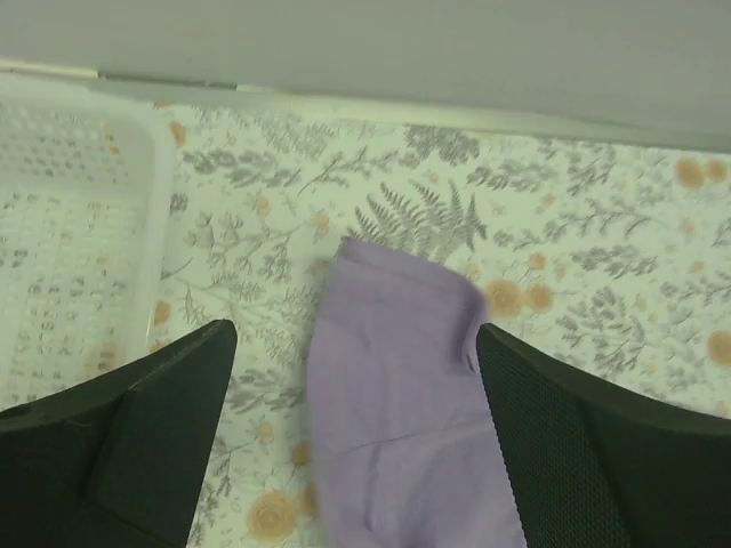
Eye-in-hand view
additional distance pixel 631,234 beyond pixel 178,493: 38 cm
lens-to-pixel 499,515 distance: 41 cm
nearer item, pixel 612,188 vs pixel 26,118: pixel 26,118
